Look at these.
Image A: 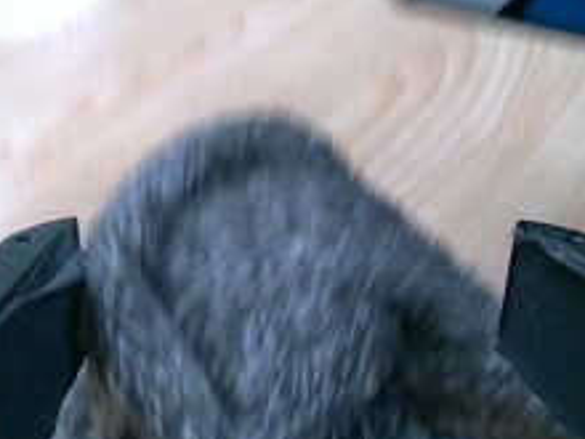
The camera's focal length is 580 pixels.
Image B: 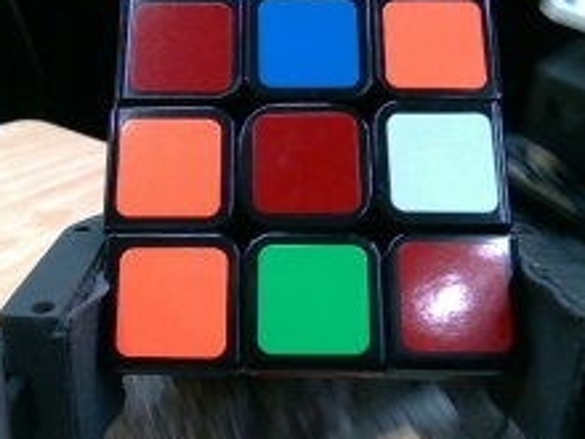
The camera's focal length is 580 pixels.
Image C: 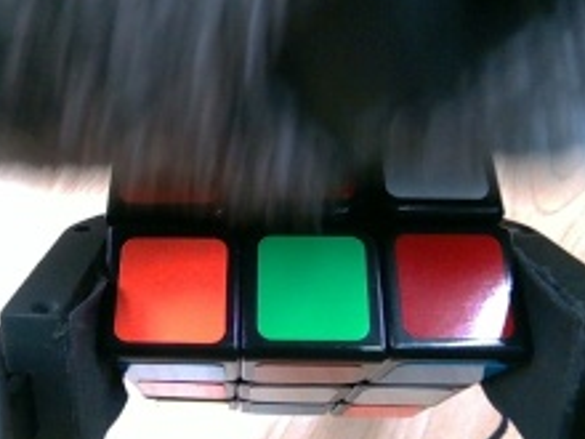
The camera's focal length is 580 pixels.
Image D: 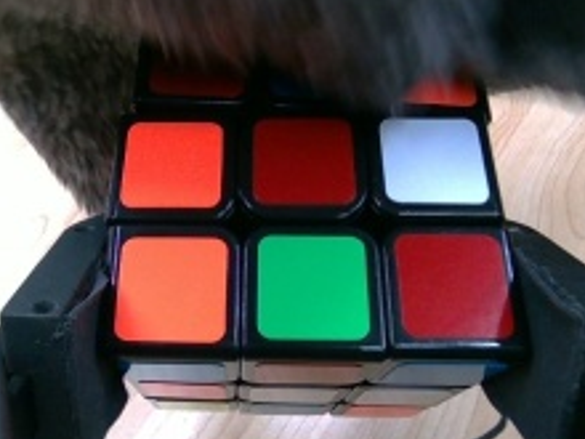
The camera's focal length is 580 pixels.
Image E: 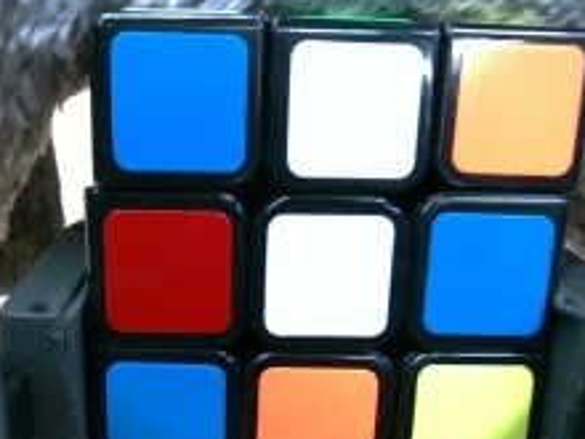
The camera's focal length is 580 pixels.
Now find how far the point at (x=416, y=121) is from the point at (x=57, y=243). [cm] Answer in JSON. {"value_cm": 7.0}
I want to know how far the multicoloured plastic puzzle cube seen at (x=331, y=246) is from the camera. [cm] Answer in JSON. {"value_cm": 7.6}
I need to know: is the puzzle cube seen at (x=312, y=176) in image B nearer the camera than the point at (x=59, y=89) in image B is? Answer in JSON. {"value": true}
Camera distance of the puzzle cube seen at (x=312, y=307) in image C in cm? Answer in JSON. {"value_cm": 8.5}
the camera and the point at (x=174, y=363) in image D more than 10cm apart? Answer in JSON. {"value": false}
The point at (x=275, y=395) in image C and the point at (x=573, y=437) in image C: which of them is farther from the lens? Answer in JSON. {"value": "point at (x=275, y=395) in image C"}
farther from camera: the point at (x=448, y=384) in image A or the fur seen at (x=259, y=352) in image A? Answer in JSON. {"value": "point at (x=448, y=384) in image A"}
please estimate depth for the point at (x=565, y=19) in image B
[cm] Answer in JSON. {"value_cm": 17.9}
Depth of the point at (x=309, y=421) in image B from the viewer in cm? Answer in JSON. {"value_cm": 12.0}
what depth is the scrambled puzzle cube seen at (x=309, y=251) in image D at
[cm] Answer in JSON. {"value_cm": 8.8}
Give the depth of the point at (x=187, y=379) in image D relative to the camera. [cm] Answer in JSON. {"value_cm": 9.1}
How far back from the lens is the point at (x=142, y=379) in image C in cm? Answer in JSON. {"value_cm": 9.1}
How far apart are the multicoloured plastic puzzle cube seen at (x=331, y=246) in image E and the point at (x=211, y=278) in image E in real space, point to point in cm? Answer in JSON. {"value_cm": 1.6}
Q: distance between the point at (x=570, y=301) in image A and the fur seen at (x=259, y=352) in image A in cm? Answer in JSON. {"value_cm": 6.8}
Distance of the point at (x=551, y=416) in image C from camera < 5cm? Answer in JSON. {"value": false}
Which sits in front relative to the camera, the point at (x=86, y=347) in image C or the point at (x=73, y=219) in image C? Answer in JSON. {"value": "point at (x=86, y=347) in image C"}
